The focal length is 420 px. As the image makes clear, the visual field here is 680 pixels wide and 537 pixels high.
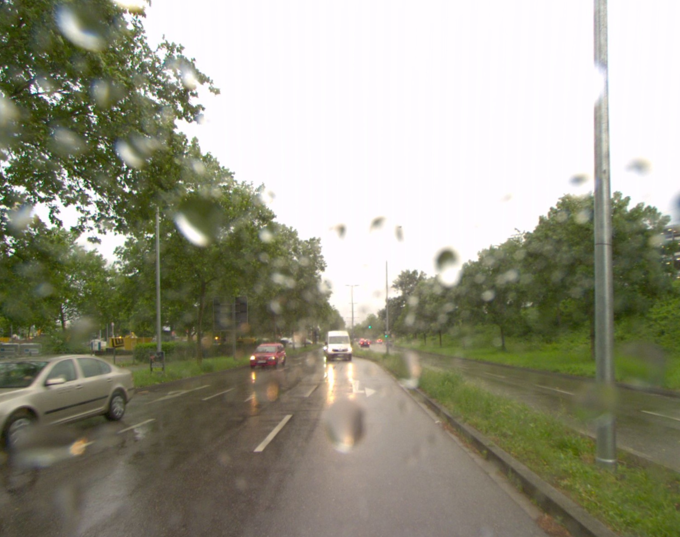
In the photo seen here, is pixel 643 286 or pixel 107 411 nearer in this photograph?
pixel 107 411

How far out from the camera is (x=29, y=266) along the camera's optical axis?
13906 mm

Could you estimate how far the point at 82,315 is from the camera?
49.0 metres

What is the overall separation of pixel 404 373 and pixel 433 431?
28.5 feet

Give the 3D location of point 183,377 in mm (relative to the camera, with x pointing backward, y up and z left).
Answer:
(-18172, -4881, 6895)

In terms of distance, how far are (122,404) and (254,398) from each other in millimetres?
4307

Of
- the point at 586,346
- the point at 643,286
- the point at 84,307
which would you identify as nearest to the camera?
the point at 643,286

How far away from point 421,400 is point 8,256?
1370 cm

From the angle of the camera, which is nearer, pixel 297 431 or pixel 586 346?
pixel 297 431

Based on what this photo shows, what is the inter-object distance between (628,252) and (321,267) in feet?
110

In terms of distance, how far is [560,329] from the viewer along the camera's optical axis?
41.2 m

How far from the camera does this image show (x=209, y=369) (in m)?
21.1

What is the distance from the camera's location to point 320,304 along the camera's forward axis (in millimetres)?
63196

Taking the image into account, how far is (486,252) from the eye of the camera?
38449 mm

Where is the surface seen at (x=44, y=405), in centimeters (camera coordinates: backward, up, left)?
(-673, -226, 485)

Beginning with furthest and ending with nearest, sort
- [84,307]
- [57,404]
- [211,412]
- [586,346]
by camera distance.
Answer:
1. [84,307]
2. [586,346]
3. [211,412]
4. [57,404]

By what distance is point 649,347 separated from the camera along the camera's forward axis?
78.7ft

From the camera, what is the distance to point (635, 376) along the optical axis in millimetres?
15081

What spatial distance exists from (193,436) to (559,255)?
68.9 ft

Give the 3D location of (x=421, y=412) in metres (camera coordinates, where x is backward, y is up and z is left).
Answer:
(-8.95, -3.25, -1.86)

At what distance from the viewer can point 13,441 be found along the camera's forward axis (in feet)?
19.6

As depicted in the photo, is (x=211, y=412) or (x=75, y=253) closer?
(x=211, y=412)

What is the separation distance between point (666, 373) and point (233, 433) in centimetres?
1651
